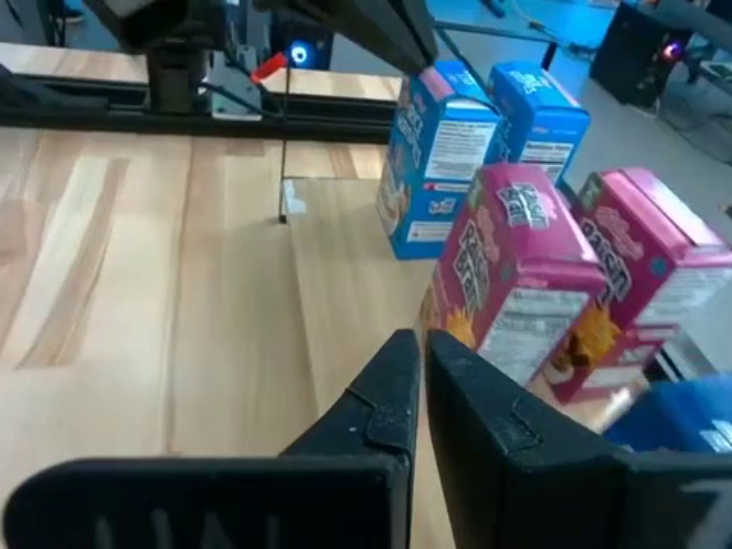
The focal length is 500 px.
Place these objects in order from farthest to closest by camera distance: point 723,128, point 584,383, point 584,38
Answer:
point 584,38 > point 723,128 > point 584,383

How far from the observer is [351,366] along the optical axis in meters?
0.293

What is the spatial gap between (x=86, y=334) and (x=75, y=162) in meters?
0.208

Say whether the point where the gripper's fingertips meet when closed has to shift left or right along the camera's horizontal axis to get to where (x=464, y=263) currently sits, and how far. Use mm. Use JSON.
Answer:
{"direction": "right", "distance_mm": 36}

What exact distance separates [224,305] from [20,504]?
342 millimetres

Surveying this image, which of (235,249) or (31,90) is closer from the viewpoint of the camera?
(235,249)

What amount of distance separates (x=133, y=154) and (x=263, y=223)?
15.7cm

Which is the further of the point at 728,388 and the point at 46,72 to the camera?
the point at 46,72

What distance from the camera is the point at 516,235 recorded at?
211mm

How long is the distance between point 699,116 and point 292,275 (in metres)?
3.368

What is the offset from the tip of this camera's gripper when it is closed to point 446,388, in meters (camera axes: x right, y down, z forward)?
(-0.001, 0.001, -0.027)

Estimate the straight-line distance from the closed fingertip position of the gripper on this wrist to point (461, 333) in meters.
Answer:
0.148

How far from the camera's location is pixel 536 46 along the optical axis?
11.147ft

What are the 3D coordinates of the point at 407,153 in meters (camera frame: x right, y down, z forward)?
(0.029, -0.082, 0.335)

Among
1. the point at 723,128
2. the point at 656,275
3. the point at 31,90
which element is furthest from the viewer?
the point at 723,128

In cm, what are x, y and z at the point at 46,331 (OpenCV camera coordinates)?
(-20.9, 3.7, 32.9)

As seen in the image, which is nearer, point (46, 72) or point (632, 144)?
point (46, 72)

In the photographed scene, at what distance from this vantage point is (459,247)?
0.852 feet

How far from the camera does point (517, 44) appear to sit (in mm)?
3373

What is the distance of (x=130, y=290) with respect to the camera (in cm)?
36.5

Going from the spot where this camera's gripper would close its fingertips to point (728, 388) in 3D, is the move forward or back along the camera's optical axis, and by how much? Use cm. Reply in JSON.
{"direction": "forward", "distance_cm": 5.0}

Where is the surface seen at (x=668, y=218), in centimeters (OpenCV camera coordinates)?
(14.4, -2.6, 22.9)

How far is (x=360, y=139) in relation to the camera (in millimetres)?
561

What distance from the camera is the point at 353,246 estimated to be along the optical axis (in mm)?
369

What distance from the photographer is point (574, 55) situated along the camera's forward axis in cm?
344.5

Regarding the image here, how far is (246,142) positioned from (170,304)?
9.18 inches

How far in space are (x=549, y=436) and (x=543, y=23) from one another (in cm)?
415.5
